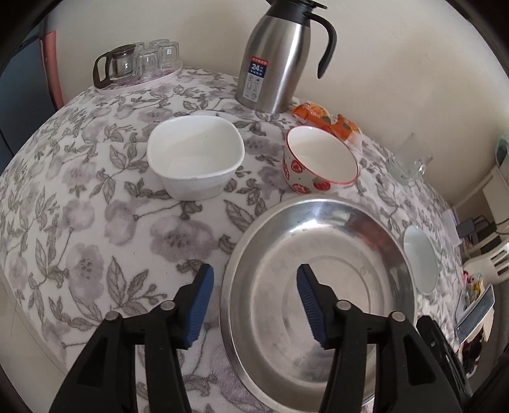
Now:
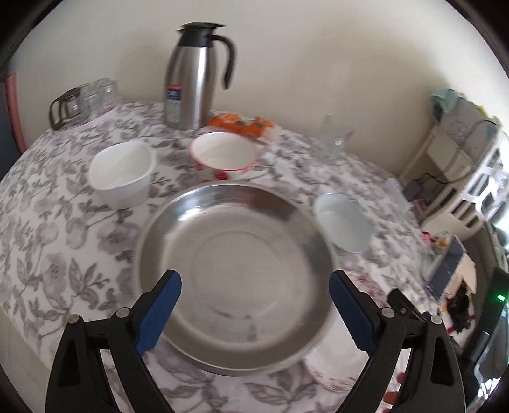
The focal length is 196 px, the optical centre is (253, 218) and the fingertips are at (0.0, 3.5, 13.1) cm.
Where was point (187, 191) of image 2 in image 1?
[286, 198]
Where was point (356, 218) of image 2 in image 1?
[427, 255]
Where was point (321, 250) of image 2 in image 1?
[407, 291]
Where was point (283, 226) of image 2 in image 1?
[375, 257]
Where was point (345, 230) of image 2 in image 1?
[415, 265]
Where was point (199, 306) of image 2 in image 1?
[282, 341]
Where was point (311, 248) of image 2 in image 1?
[398, 286]
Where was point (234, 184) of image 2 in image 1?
[342, 202]
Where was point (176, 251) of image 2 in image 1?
[269, 275]
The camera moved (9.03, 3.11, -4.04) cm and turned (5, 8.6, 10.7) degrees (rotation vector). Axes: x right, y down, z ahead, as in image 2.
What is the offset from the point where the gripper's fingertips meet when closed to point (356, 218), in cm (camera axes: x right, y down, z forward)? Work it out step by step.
In image 1: (427, 255)
Lens distortion: too large to triangulate
Depth by eye: about 31.1 cm
Right of the camera: about 18.1 cm
Down from the camera: about 0.0 cm
Offset = (right, down, depth) - fingertips = (18.1, 0.0, 31.1) - (0.0, 3.5, 13.1) = (18.1, -3.5, 18.0) cm
Would the fingertips close on that exact spot? no
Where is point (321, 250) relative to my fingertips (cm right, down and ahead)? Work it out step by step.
In image 1: (407, 291)
Lens distortion: too large to triangulate
Depth by eye: about 23.9 cm
Right of the camera: about 8.7 cm
Down from the camera: about 4.2 cm
Offset = (right, down, depth) - fingertips = (8.7, 4.2, 23.9) - (0.0, 3.5, 13.1) = (8.7, 0.7, 10.8) cm
Would the fingertips close on that exact spot? no
